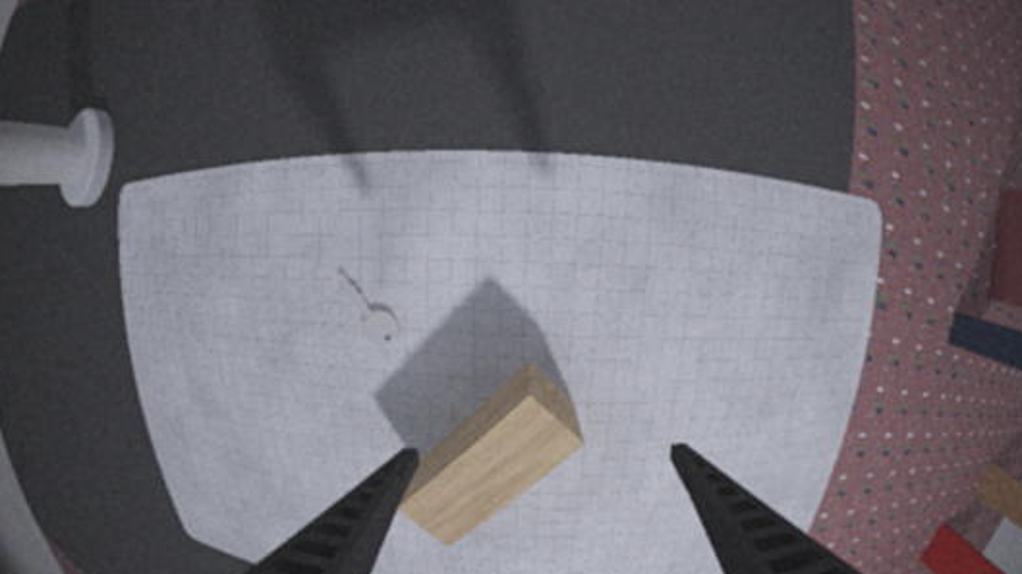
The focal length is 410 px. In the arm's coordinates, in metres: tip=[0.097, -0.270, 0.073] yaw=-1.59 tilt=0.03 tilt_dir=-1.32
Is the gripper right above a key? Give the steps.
Key: pixel (373, 319)
Spot straight below the gripper: (537, 365)
Error right in the image: about -0.096 m
Error up in the image: about 0.030 m
Image right, in the arm's axes = (cos(yaw), sin(yaw)) = (cos(-1.59), sin(-1.59)) = (-0.019, -1.000)
Image up, in the arm's axes = (-sin(yaw), cos(yaw)) = (1.000, -0.019)
Move = error right * image right + error up * image up = -0.096 * (-0.019, -1.000) + 0.030 * (1.000, -0.019) = (0.032, 0.095) m
New position = tip + move = (0.097, -0.270) + (0.032, 0.095) = (0.129, -0.175) m
Distance to move = sqrt(0.032^2 + 0.095^2) = 0.100 m
Lined up (within 0.02 m)? 0.100 >= 0.02, so no
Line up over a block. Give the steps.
Block: pixel (493, 457)
Spot straight below the gripper: (537, 365)
Error right in the image: about -0.023 m
Error up in the image: about -0.031 m
Image right, in the arm's axes = (cos(yaw), sin(yaw)) = (cos(-1.59), sin(-1.59)) = (-0.019, -1.000)
Image up, in the arm's axes = (-sin(yaw), cos(yaw)) = (1.000, -0.019)
Move = error right * image right + error up * image up = -0.023 * (-0.019, -1.000) + (-0.031) * (1.000, -0.019) = (-0.031, 0.024) m
New position = tip + move = (0.097, -0.270) + (-0.031, 0.024) = (0.066, -0.246) m
Distance to move = sqrt((-0.031)^2 + 0.024^2) = 0.039 m
Lined up before the move (within 0.02 m)? 0.039 >= 0.02, so no
